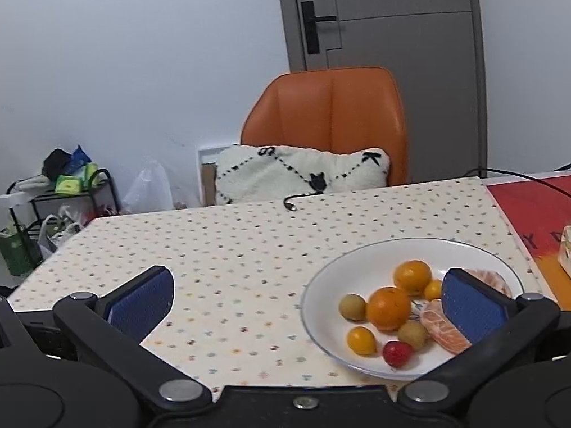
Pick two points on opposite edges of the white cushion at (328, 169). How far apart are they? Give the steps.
Actual size ~ 46.5 cm
Edge pixels: (216, 175), (390, 167)
Size in pixels = sqrt((390 - 216)**2 + (175 - 167)**2) = 174 px
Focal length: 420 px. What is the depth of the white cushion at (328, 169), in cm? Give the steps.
Distance = focal length * actual size / size in pixels = 420 * 46.5 / 174 = 112.2 cm
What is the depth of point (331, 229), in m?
0.603
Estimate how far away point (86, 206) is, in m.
1.938
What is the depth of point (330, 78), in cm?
118.1
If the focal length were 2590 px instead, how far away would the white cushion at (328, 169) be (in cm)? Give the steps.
Distance = focal length * actual size / size in pixels = 2590 * 46.5 / 174 = 692.2 cm
